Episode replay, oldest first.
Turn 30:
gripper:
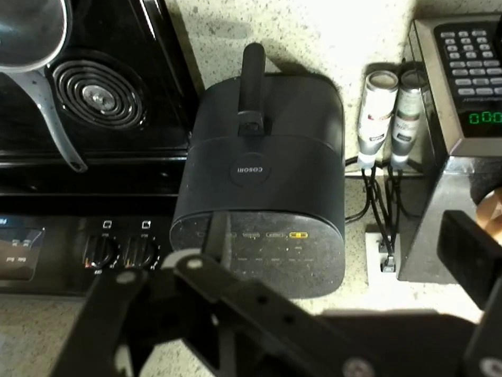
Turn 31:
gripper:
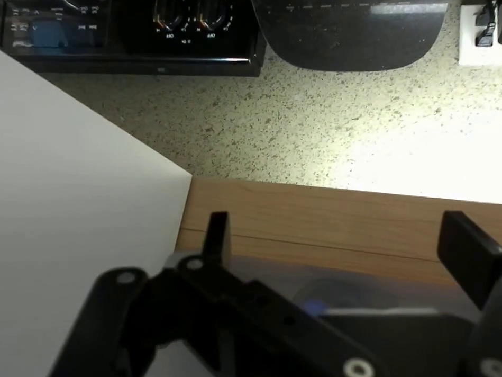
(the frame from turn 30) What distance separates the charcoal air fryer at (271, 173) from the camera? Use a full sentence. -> From the lens, the charcoal air fryer at (271, 173) is about 51.3 centimeters away.
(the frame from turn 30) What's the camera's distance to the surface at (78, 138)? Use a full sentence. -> The z-distance from the camera to the surface at (78, 138) is 74.6 centimeters.
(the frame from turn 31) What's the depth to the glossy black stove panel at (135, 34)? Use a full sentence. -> The estimated depth of the glossy black stove panel at (135, 34) from the camera is 65.1 centimeters.
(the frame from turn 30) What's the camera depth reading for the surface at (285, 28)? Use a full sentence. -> Looking through the camera, the surface at (285, 28) is about 57.7 centimeters away.
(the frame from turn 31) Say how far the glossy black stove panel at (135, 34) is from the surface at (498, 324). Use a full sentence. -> Measured point to point, the glossy black stove panel at (135, 34) and the surface at (498, 324) are 68.2 centimeters apart.
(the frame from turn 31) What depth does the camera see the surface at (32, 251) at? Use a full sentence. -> Along the camera's viewing axis, the surface at (32, 251) is 21.7 centimeters out.
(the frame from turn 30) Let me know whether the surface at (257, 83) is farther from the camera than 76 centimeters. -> no
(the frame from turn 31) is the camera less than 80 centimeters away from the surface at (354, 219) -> yes
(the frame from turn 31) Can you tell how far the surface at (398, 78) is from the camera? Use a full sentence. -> The estimated depth of the surface at (398, 78) from the camera is 65.0 centimeters.
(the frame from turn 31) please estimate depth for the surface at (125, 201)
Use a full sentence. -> The estimated depth of the surface at (125, 201) from the camera is 28.4 centimeters.
